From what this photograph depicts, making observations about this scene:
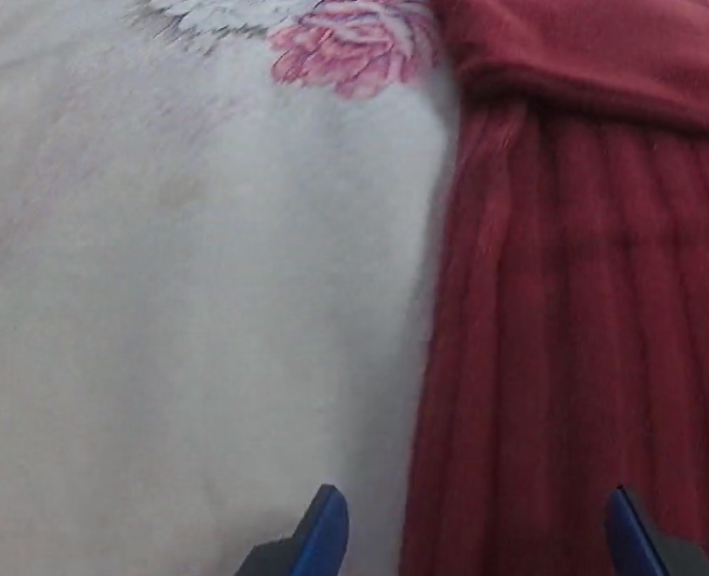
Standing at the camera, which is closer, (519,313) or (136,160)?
(519,313)

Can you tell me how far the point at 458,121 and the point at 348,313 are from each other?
0.100 meters

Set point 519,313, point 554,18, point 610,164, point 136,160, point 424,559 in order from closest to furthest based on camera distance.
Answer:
point 424,559 < point 519,313 < point 610,164 < point 136,160 < point 554,18

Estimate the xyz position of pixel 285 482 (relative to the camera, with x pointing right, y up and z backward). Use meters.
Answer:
(-0.021, -0.052, -0.137)

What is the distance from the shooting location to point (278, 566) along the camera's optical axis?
0.270 feet

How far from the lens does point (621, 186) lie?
0.177 metres

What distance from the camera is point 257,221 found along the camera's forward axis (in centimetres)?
18.3

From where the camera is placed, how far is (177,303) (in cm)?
16.8

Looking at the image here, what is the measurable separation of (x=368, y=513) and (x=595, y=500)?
62mm

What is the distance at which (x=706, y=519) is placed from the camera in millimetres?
110

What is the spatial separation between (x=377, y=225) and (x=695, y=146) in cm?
14.8

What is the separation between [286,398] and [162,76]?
7.27 inches

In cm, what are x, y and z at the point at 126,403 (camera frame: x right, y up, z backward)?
(-7.4, -3.3, -15.1)

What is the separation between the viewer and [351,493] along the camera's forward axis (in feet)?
0.440

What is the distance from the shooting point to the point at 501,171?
0.180m

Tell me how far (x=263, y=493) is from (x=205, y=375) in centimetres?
4.1

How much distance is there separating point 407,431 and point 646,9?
0.277 meters

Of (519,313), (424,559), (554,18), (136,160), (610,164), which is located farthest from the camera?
(554,18)

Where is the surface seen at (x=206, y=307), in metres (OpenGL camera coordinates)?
(-0.049, -0.005, -0.167)

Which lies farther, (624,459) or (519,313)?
(519,313)

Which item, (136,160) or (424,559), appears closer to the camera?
(424,559)

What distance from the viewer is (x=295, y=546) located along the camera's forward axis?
0.290 feet

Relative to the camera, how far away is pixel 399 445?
0.140 meters
